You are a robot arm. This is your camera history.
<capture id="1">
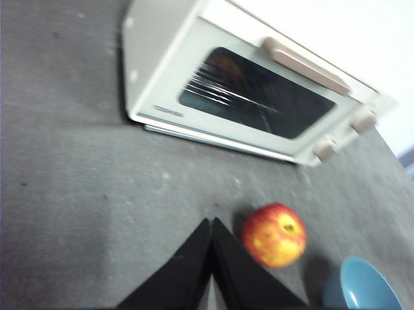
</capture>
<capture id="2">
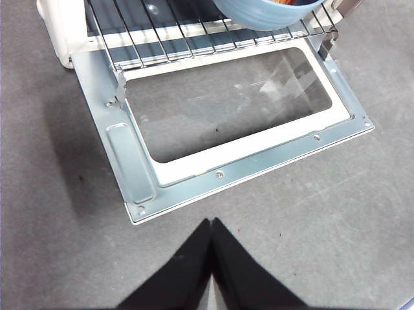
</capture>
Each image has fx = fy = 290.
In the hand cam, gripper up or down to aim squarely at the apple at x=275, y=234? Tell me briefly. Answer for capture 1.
Down, in the camera frame.
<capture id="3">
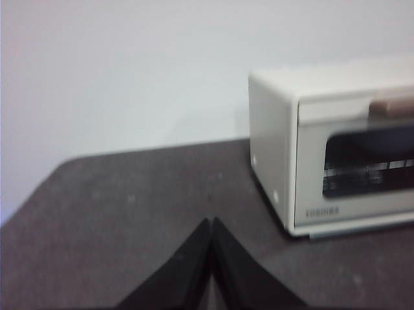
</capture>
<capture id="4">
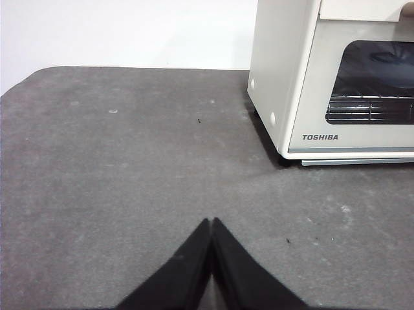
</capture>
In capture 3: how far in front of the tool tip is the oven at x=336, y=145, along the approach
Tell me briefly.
Estimated 20.2 cm.
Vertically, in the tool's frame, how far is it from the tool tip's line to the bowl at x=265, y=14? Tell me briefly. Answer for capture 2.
9.6 cm up.
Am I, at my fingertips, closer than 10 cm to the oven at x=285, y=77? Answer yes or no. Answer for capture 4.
no
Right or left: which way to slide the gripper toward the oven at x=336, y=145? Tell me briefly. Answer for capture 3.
Easy: right.
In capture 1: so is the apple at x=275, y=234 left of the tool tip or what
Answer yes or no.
no
